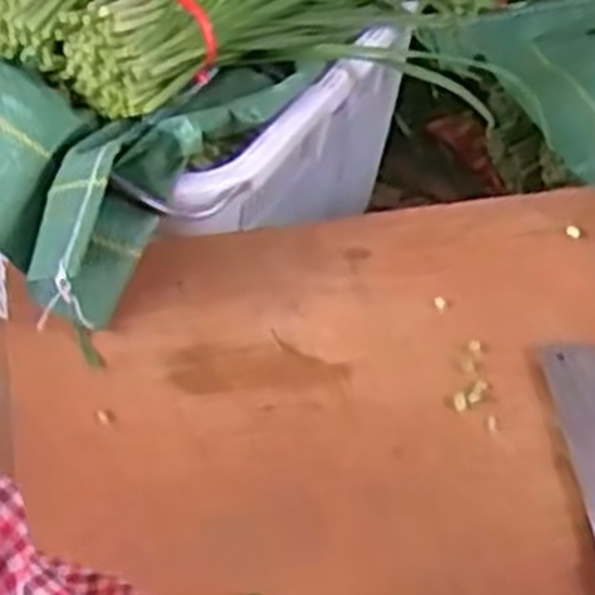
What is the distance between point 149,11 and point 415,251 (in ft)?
0.90

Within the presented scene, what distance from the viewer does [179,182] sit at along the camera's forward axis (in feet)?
2.45

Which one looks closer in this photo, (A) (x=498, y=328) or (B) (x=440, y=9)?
(A) (x=498, y=328)

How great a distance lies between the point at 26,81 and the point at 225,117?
153 mm

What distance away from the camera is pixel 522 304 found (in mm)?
808

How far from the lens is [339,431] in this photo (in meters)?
0.71

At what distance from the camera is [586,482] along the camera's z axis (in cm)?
70.0

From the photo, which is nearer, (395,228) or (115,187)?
(115,187)

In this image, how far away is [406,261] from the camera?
0.82 m

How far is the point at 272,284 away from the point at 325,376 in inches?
3.67

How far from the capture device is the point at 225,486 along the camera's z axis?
67.7cm

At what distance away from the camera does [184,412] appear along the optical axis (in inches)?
28.12

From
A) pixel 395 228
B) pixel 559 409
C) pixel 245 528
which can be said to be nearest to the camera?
pixel 245 528

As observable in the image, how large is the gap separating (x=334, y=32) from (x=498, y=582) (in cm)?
45.7

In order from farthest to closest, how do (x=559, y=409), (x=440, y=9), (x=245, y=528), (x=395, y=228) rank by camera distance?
(x=440, y=9), (x=395, y=228), (x=559, y=409), (x=245, y=528)

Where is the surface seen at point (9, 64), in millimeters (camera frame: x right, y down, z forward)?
(-219, -177, 782)

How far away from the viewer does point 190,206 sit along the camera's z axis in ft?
2.48

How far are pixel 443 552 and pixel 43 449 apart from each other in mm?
268

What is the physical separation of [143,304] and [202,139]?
0.434ft

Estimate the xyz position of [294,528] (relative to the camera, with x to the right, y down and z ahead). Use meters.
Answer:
(-0.002, 0.143, 0.662)

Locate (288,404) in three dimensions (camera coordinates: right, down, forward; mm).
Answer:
(-6, 73, 722)

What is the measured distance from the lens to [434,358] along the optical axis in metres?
0.77

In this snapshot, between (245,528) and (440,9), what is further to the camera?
(440,9)
